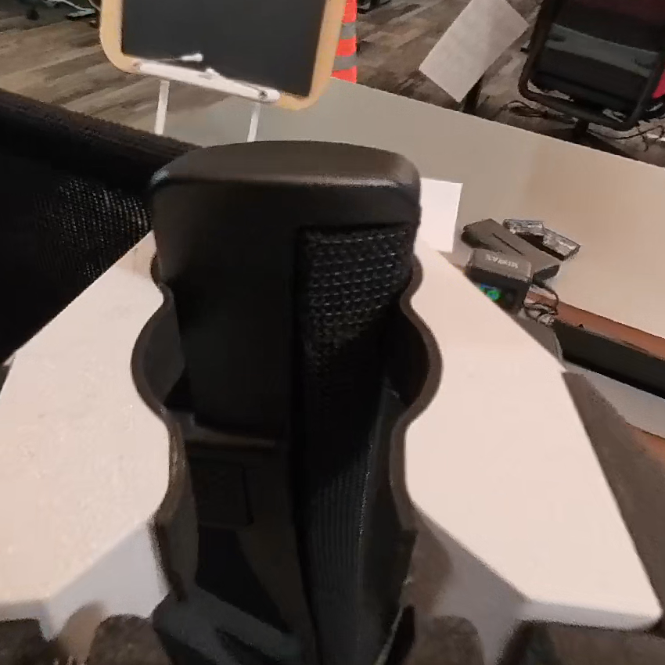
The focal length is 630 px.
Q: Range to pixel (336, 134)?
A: 44.5 in
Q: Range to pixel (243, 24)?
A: 30.5 in
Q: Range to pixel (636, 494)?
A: 3.1 in
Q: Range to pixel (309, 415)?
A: 4.9 in
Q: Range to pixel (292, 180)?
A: 3.8 in
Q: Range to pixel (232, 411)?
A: 5.2 in
